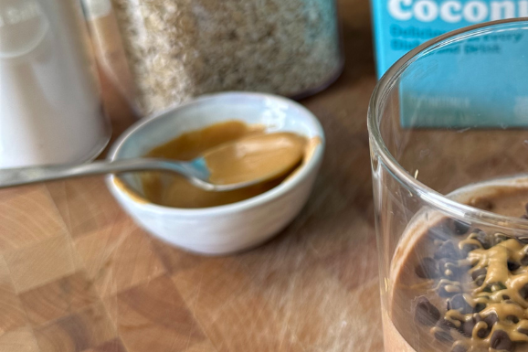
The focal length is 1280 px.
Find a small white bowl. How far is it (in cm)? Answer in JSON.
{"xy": [229, 216], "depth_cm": 44.2}
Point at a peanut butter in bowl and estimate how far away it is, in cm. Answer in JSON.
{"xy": [226, 164], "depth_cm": 48.5}
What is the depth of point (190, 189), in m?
0.48
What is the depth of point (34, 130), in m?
0.49
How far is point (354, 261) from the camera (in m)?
0.47
